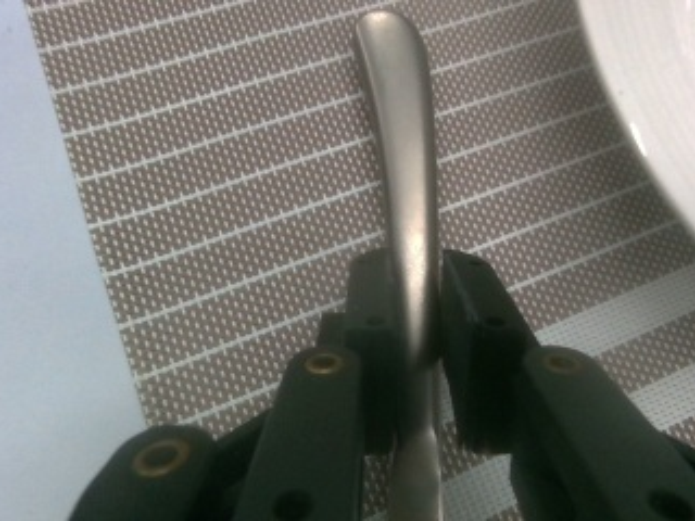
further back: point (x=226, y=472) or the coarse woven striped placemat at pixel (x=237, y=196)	the coarse woven striped placemat at pixel (x=237, y=196)
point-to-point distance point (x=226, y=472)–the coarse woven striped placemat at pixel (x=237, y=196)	7.2 cm
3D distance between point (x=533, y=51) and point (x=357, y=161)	6.2 cm
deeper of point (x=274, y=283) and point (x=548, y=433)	point (x=274, y=283)
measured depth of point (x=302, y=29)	13.1 cm
